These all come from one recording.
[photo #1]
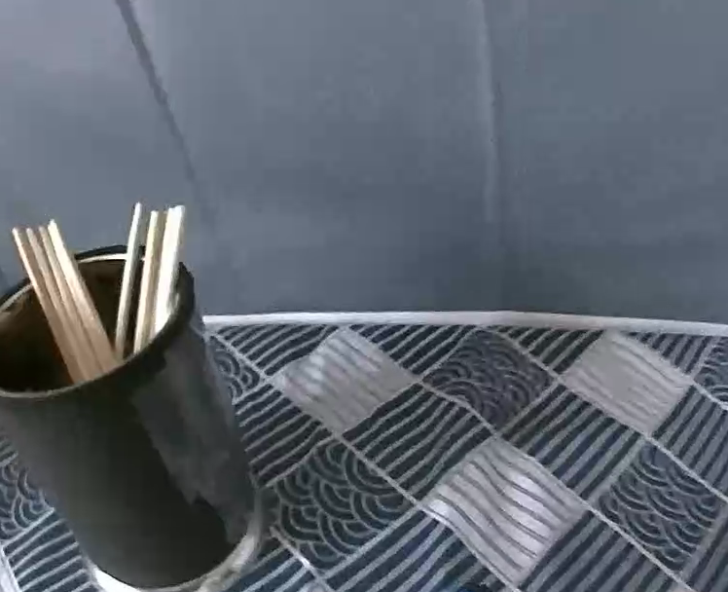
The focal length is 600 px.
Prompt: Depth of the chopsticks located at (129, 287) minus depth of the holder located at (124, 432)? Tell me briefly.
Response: 5.4 centimetres more distance.

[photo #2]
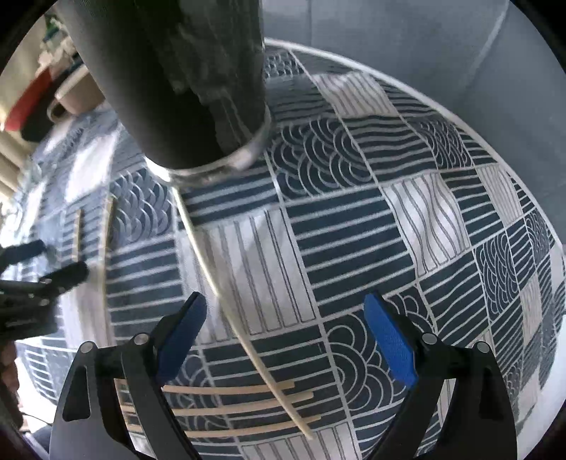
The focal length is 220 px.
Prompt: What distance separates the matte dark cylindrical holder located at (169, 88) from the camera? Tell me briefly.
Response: The camera is 7.3 centimetres from the matte dark cylindrical holder located at (169, 88).

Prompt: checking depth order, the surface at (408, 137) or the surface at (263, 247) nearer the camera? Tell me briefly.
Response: The surface at (263, 247), it seems.

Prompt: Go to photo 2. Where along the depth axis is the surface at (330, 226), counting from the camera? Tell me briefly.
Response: About 13.7 centimetres from the camera.

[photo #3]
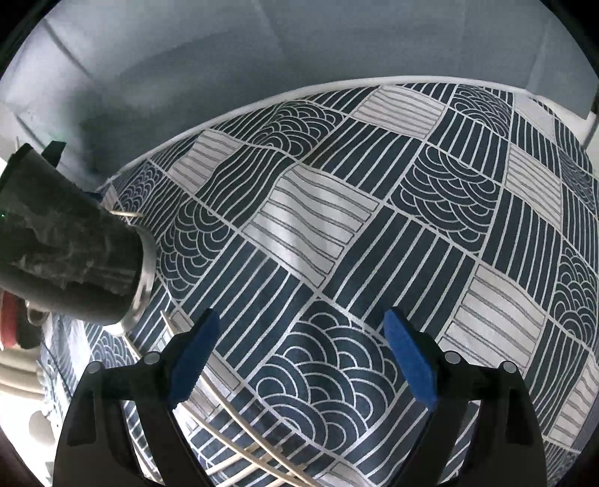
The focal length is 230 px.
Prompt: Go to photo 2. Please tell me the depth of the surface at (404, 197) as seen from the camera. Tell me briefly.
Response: Roughly 14.4 centimetres.

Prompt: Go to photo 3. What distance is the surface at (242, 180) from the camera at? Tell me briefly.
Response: Estimated at 18.5 centimetres.

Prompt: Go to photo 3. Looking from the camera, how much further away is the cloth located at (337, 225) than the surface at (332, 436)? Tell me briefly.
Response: Around 4.9 centimetres deeper.

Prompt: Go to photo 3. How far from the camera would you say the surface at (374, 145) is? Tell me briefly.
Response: Around 16.4 centimetres.

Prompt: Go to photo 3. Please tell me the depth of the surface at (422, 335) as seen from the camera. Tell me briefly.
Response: 8.2 centimetres or so.

